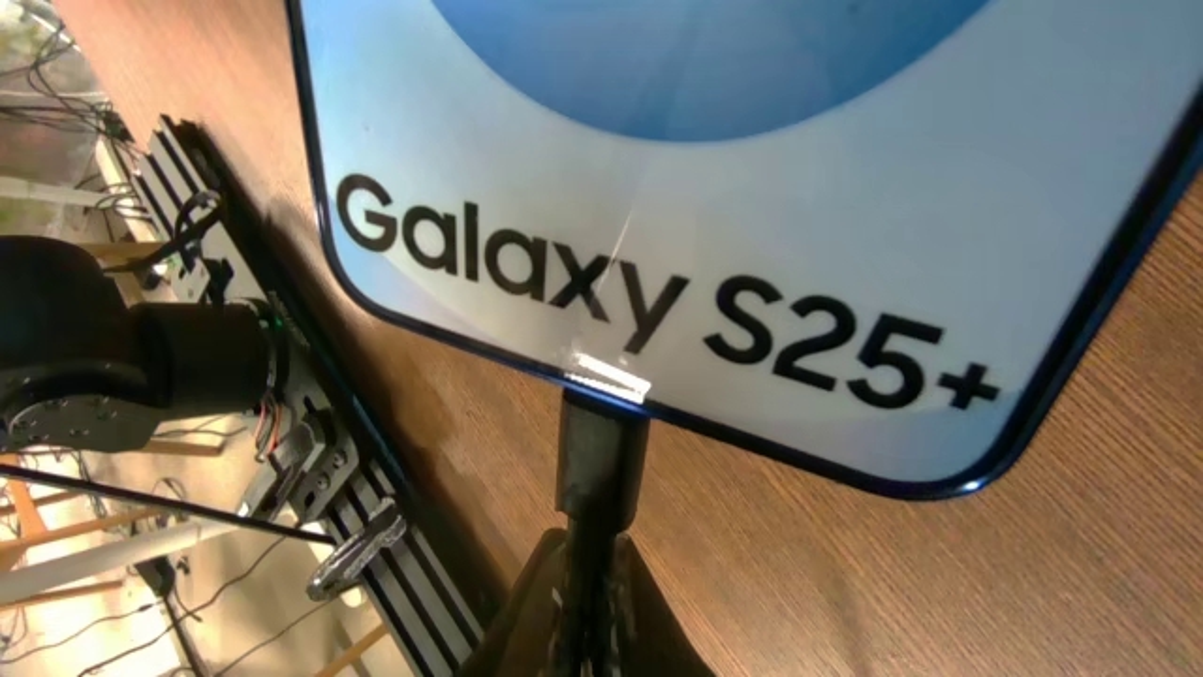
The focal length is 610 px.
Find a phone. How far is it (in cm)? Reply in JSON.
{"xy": [779, 215], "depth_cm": 4.9}
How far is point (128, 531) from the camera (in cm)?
208.9
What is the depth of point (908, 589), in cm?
21.7
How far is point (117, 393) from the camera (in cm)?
26.3
